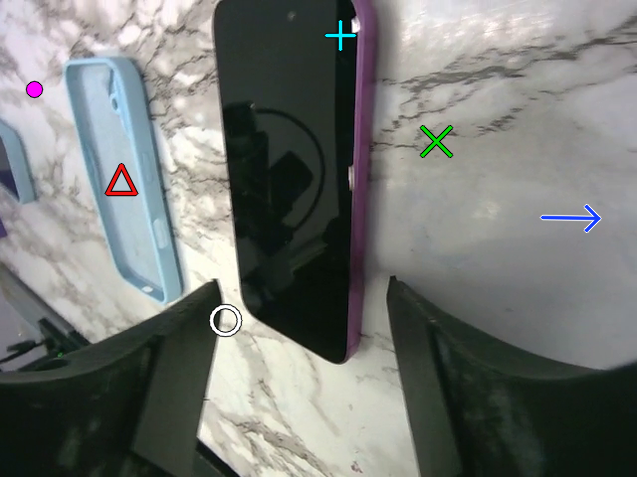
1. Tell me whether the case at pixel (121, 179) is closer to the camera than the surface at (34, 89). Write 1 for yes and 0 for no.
1
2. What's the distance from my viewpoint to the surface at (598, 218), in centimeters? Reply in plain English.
Around 10.2 cm.
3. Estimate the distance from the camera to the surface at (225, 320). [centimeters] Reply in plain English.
It's about 23.9 cm away.
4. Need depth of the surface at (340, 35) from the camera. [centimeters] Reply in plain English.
I'd estimate 11.6 cm.
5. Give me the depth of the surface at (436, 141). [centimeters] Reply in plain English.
The camera is 12.1 cm from the surface at (436, 141).
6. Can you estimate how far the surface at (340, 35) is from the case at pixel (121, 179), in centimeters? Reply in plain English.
About 19.1 cm, straight-line.
